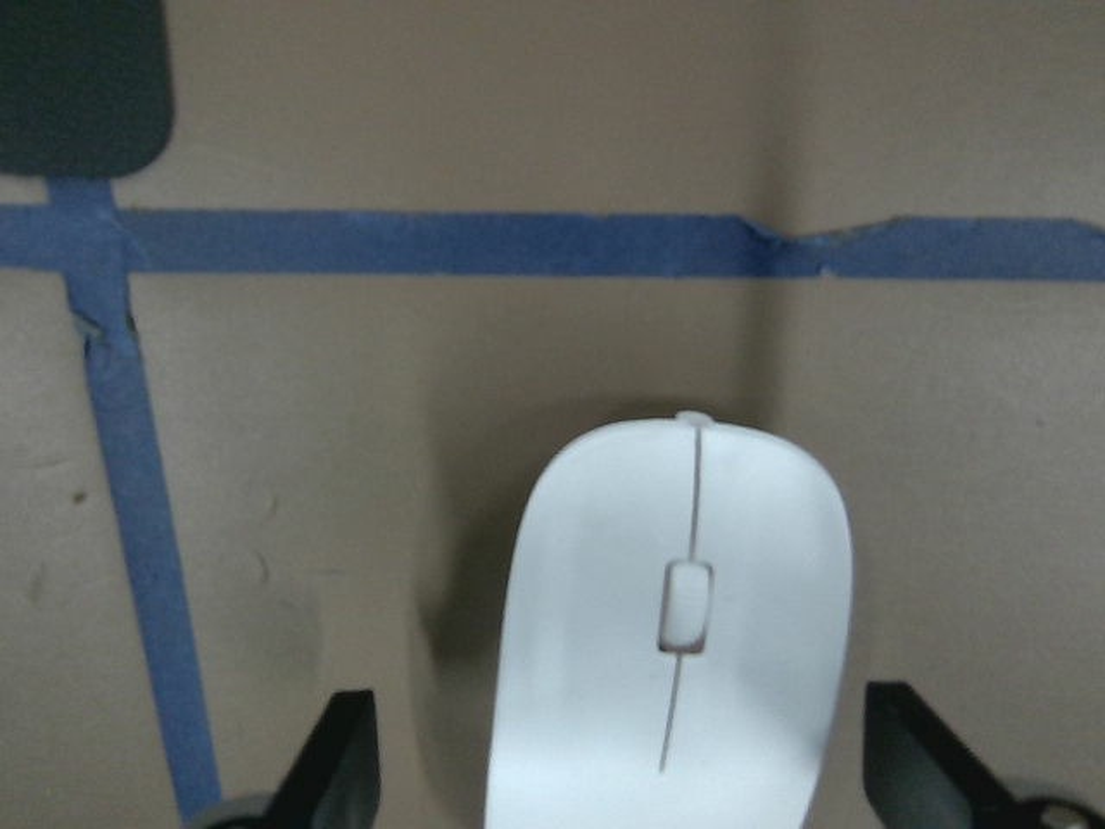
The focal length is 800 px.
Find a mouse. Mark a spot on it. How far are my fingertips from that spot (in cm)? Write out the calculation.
Where the fingertips would meet: pixel (615, 703), depth ≈ 16.0 cm
Mouse: pixel (674, 646), depth ≈ 13.1 cm
Forward = object depth - fingertip depth = 13.1 - 16.0 = -2.9 cm
Right of the fingertips ≈ 0.8 cm
Down from the fingertips ≈ -2.0 cm
Distance = √(forward² + right² + down²) = √((-2.9)² + 0.8² + (-2.0)²) = 3.6 cm
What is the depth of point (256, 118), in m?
0.119
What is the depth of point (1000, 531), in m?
0.148
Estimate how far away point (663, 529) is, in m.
0.126
